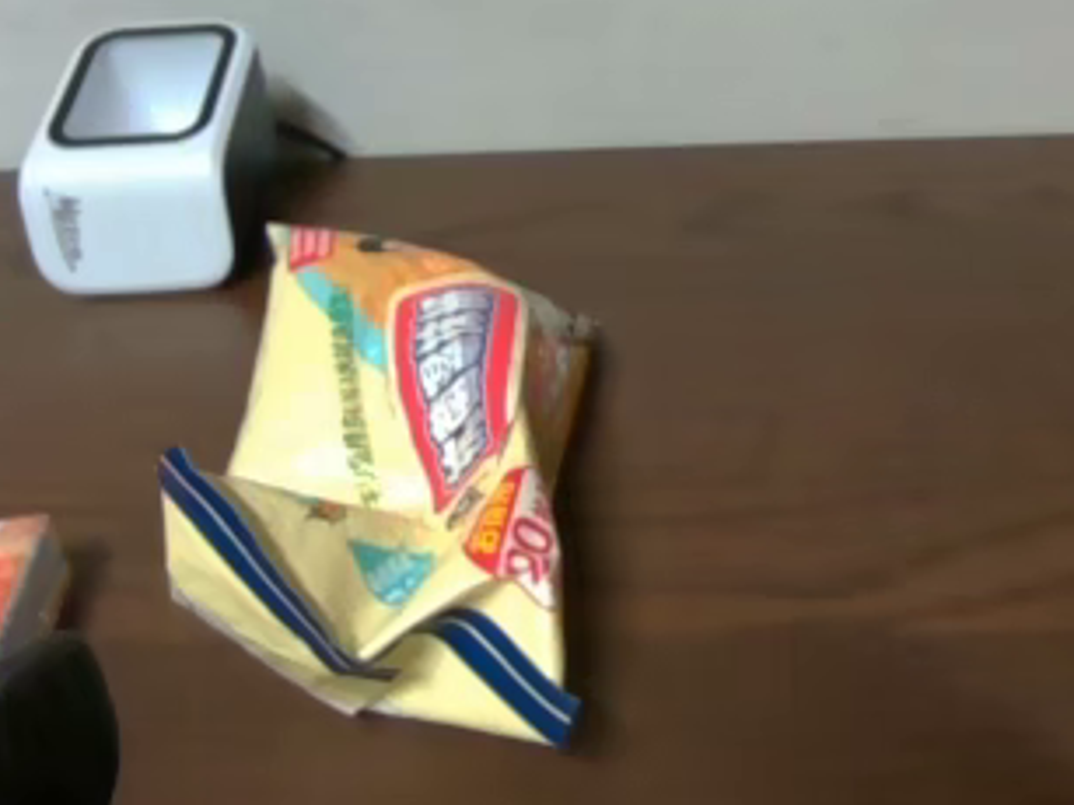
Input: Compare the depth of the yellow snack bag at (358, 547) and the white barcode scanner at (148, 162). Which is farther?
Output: the white barcode scanner
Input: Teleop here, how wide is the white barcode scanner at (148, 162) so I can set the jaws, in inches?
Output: 4.0 inches
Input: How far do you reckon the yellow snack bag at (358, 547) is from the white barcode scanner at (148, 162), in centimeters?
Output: 26.3 centimeters
